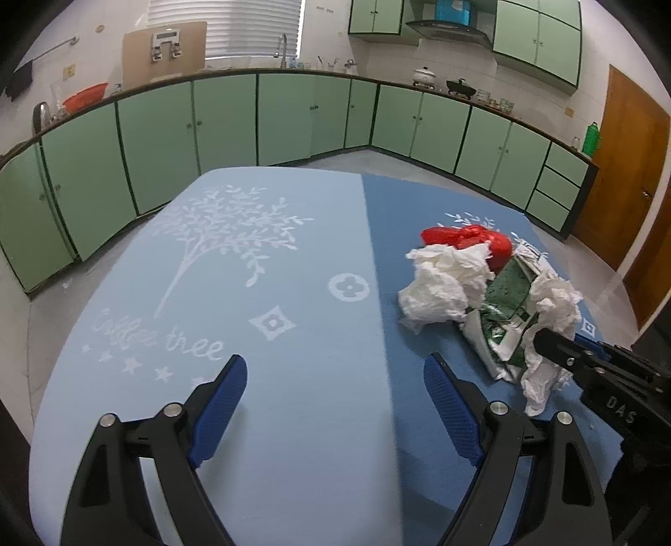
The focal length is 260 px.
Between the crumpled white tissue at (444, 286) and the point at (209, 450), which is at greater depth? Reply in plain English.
Comparing the point at (209, 450) and the crumpled white tissue at (444, 286), the more distant object is the crumpled white tissue at (444, 286).
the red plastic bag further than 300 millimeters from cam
no
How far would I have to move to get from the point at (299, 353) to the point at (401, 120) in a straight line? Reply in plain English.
The segment joining the point at (299, 353) and the point at (401, 120) has a length of 2505 millimeters.
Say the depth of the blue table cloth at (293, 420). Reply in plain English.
The photo places the blue table cloth at (293, 420) at a depth of 126 millimeters.
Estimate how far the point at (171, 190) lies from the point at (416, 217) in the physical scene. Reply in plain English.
The point at (416, 217) and the point at (171, 190) are 1442 millimeters apart.
